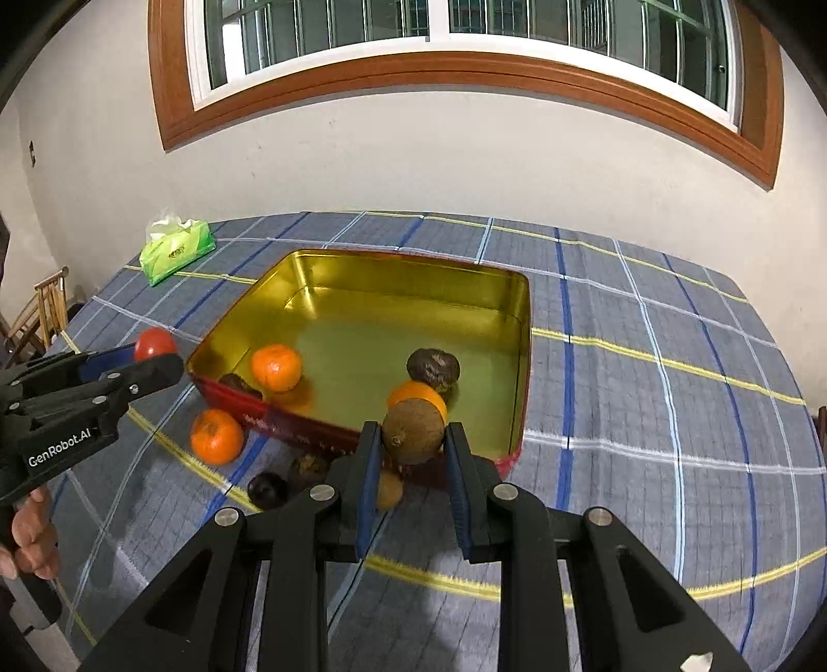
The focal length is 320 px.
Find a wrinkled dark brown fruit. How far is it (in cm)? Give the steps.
Location: (433, 368)
Endpoints: (411, 353), (457, 383)
Span in the image = √((457 − 411)² + (383 − 353)²) = 55 px
Real span ≈ 3.8 cm
Depth = focal length × real span ÷ span in the image = 320 × 3.8 ÷ 55 = 22.1 cm
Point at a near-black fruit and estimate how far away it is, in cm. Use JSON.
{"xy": [267, 489], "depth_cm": 16.2}
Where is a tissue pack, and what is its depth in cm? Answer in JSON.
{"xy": [177, 252], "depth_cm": 40.1}
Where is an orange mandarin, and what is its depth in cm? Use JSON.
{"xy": [216, 436], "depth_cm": 17.8}
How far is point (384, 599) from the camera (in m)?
0.134
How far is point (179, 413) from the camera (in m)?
0.222
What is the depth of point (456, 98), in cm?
43.0
